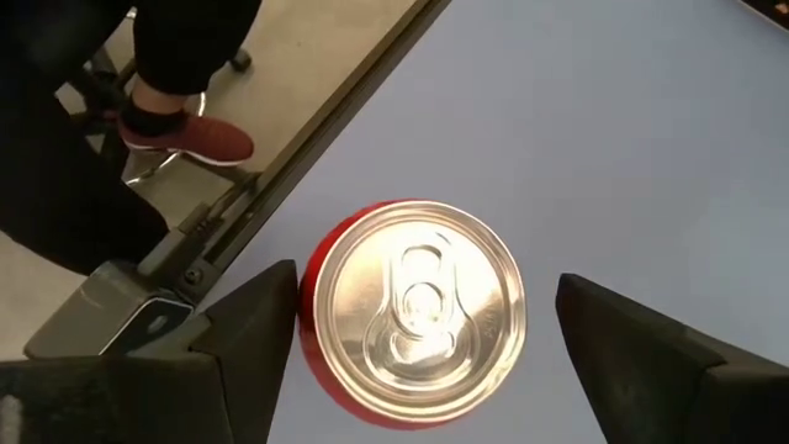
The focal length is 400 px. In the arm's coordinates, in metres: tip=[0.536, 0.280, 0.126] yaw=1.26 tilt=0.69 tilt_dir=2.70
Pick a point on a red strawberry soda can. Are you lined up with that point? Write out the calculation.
Red strawberry soda can: at (419, 315)
Going straight down, the gripper lands at: (439, 293)
Error right in the picture ~ -0.006 m
Error up in the picture ~ -0.007 m
Picture right, in the arm's axes = (cos(yaw), sin(yaw)) = (cos(1.26), sin(1.26)) = (0.306, 0.952)
Picture up, in the arm's axes = (-sin(yaw), cos(yaw)) = (-0.952, 0.306)
Move = error right * picture right + error up * picture up = -0.006 * (0.306, 0.952) + (-0.007) * (-0.952, 0.306) = (0.005, -0.008) m
New position = tip + move = (0.536, 0.280) + (0.005, -0.008) = (0.541, 0.272) m
Length of the move = sqrt(0.005**2 + (-0.008)**2) = 0.009 m
Lined up (within 0.02 m)? 0.009 < 0.02, so yes
